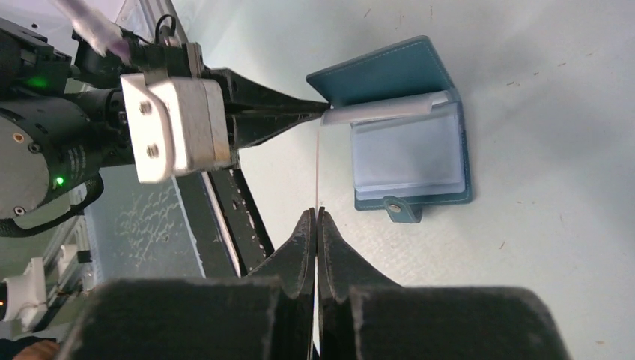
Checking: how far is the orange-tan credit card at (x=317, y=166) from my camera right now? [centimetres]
Somewhere near 34.6 centimetres.

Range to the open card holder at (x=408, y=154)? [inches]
That's 10.9 inches.

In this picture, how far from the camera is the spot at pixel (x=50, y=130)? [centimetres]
It's about 16.3 centimetres away.

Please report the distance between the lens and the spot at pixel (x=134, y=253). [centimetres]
Maybe 58.6 centimetres.

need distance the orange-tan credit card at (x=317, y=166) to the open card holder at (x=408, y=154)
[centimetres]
Looks like 10.5 centimetres.

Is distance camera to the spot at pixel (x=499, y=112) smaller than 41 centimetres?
Yes

